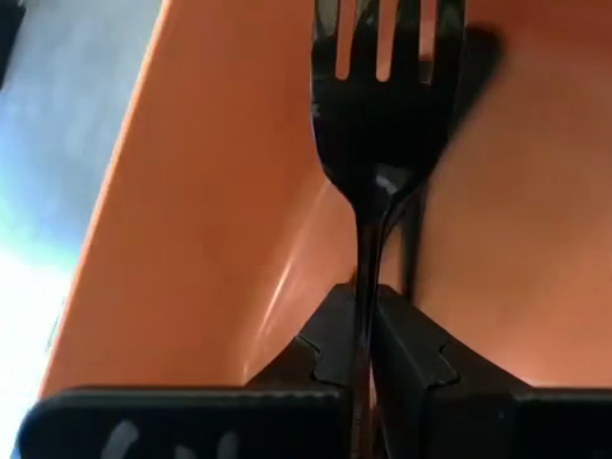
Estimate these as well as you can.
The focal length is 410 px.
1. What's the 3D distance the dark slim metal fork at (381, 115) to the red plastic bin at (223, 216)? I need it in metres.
roughly 0.077 m
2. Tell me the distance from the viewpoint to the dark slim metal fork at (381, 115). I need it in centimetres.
roughly 8.6 cm
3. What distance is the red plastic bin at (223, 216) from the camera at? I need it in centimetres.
roughly 14.5 cm
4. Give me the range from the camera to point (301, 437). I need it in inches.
roughly 1.4 in
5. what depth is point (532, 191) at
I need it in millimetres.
roughly 127 mm
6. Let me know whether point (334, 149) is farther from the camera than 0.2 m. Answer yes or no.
no
